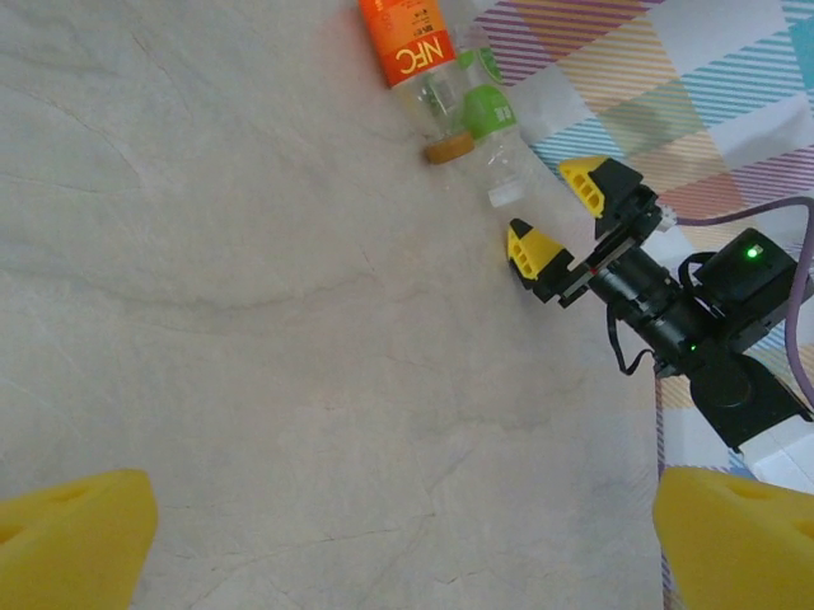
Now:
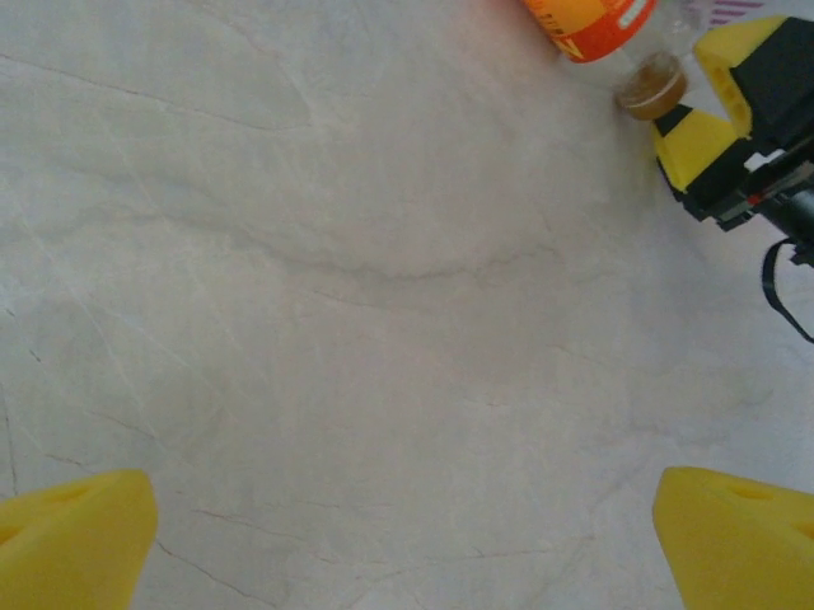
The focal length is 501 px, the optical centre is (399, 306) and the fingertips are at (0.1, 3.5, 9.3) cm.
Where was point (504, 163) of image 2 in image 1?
[322, 208]
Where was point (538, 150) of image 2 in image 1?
[353, 196]
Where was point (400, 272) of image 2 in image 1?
[232, 303]
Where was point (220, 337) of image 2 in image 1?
[65, 369]
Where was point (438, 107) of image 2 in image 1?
[257, 166]
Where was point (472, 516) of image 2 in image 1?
[318, 505]
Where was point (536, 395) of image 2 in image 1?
[368, 398]
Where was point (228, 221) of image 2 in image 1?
[66, 270]
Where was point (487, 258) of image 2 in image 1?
[313, 287]
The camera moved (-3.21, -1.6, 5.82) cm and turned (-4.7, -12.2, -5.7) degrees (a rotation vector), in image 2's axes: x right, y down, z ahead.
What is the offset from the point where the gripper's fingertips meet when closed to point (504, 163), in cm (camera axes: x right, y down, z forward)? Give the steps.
Match in image 1: (322, 208)
Lens distortion: small
Without the rotation = (322, 208) rotated by (4.7, 12.2, 5.7) degrees = (441, 163)
Disparity in x = 441 - 504 = -63 px
Pixels from centre = 441 - 399 = 42 px
Depth = (focal length * move right - pixels from centre * move ahead) / disparity = (501 * (-3.21) - 42 * 5.82) / (-63) = (-1608.21 - 244.44) / (-63) = -1852.65 / (-63) = 29.4 cm
Right of the camera = (x - centre x) * depth / focal length = (504 - 399) * 29.4 / 501 = 6.2 cm
Down from the camera = (y - centre y) * depth / focal length = (163 - 306) * 29.4 / 501 = -8.4 cm
Offset = (right, down, depth) - fingertips = (6.2, -8.4, 29.4) - (0.1, 3.5, 9.3) = (6.1, -11.9, 20.1) cm
Between the fingers? no
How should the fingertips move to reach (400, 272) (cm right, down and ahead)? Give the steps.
Match in image 1: (232, 303)
Lens distortion: small
Without the rotation = (232, 303) rotated by (4.7, 12.2, 5.7) degrees = (347, 252)
Disparity in x = 347 - 400 = -53 px
Pixels from centre = 347 - 399 = -52 px
Depth = (focal length * move right - pixels from centre * move ahead) / disparity = (501 * (-3.21) - (-52) * 5.82) / (-53) = (-1608.21 - (-302.64)) / (-53) = -1305.57 / (-53) = 24.6 cm
Right of the camera = (x - centre x) * depth / focal length = (400 - 399) * 24.6 / 501 = 0.0 cm
Down from the camera = (y - centre y) * depth / focal length = (272 - 306) * 24.6 / 501 = -1.7 cm
Offset = (right, down, depth) - fingertips = (0.0, -1.7, 24.6) - (0.1, 3.5, 9.3) = (-0.1, -5.2, 15.3) cm
Between the fingers? no
